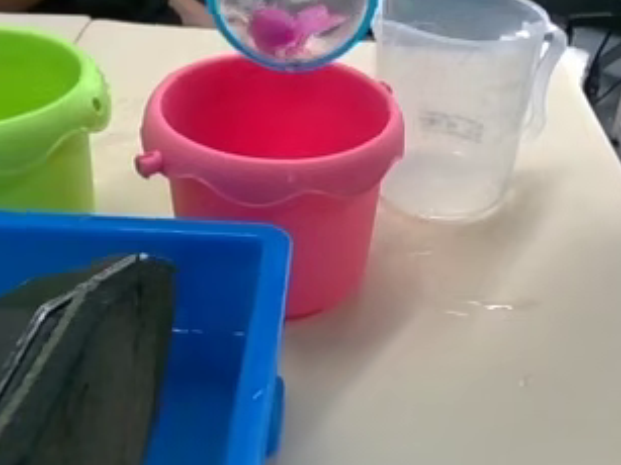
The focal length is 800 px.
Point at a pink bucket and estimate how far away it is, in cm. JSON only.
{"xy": [290, 138], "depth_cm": 39.2}
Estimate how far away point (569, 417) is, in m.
0.338
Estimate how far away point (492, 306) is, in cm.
39.9
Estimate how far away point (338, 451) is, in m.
0.311
